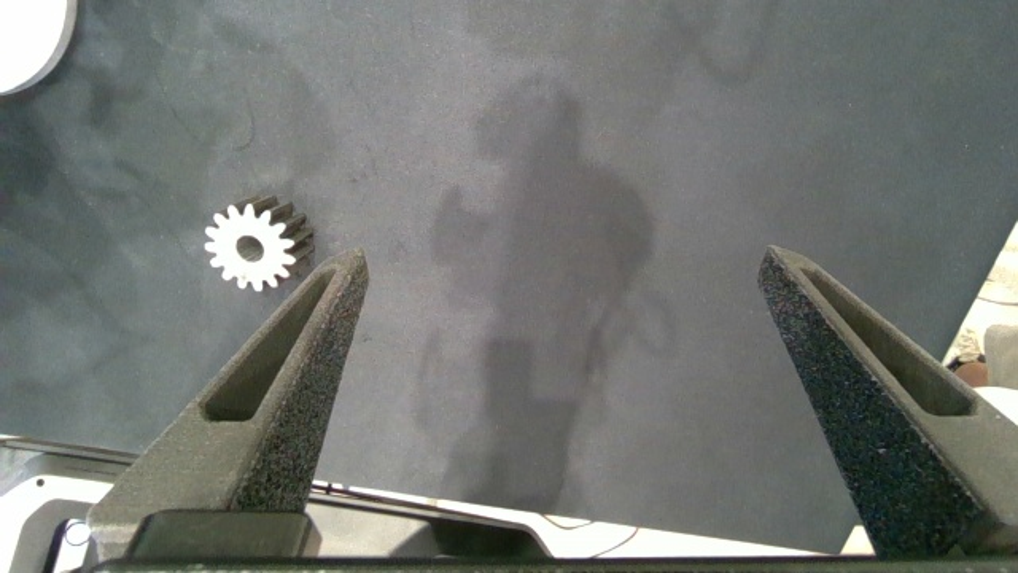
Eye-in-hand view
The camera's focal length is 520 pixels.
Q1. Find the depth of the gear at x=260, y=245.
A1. 300 millimetres, roughly.

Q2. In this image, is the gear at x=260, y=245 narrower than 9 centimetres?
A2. Yes

